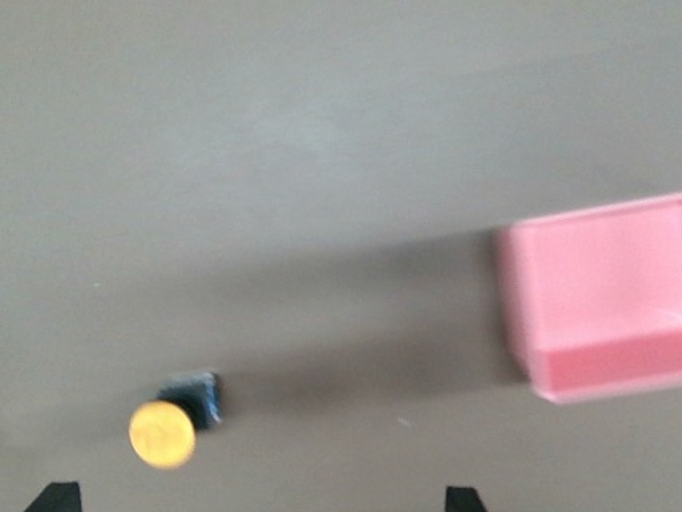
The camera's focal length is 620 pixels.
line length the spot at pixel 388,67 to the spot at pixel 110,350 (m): 0.272
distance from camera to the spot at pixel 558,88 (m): 0.420
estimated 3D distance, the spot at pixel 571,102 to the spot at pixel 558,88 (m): 0.013
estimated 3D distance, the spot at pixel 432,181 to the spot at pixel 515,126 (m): 0.065
